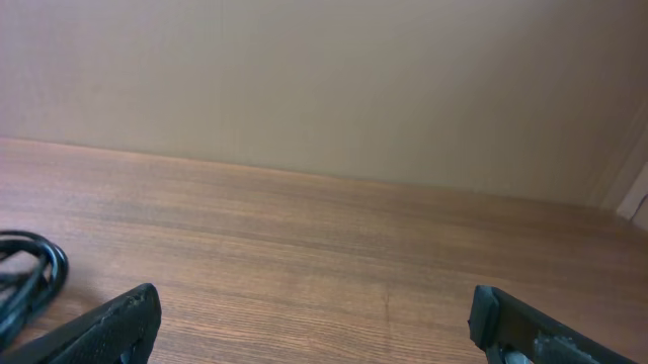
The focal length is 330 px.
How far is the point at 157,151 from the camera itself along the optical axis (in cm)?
64.4

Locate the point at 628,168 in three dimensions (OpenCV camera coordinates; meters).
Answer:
(0.561, -0.024, 0.593)

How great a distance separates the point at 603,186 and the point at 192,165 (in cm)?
77.4

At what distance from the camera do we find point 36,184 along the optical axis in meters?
0.497

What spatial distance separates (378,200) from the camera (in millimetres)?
560

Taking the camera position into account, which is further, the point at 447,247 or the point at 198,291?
the point at 447,247

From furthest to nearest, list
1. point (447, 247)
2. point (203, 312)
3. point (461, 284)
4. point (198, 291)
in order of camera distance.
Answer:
point (447, 247) > point (461, 284) > point (198, 291) > point (203, 312)

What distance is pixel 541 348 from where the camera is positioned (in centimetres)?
6.8

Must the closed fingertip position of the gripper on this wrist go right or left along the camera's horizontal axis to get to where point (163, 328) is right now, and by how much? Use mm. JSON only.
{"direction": "left", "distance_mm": 142}

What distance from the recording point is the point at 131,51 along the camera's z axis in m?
0.567

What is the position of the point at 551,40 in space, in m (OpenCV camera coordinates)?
(0.365, -0.223, 0.514)

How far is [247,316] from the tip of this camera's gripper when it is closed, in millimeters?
250

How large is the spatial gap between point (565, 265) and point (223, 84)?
59.8 centimetres

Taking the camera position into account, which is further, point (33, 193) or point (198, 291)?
point (33, 193)

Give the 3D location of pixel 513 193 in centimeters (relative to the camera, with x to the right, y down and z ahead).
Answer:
(37.4, 2.4, 63.0)

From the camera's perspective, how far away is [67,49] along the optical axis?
0.572 meters

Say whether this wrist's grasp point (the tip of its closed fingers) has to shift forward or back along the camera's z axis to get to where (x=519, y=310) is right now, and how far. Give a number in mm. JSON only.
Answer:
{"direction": "back", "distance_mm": 19}

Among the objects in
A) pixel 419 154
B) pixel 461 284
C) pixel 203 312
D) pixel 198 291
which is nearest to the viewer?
pixel 203 312

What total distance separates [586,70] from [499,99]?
0.448 feet

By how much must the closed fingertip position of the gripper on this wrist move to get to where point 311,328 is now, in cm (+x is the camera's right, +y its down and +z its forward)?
(-0.9, 10.5, 21.6)

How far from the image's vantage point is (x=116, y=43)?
0.564 meters

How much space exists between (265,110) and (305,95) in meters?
0.078

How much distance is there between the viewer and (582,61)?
524mm

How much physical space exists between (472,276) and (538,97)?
1.151 ft

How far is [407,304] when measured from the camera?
351mm

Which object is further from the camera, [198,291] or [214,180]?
[214,180]

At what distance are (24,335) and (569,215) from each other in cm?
76.2
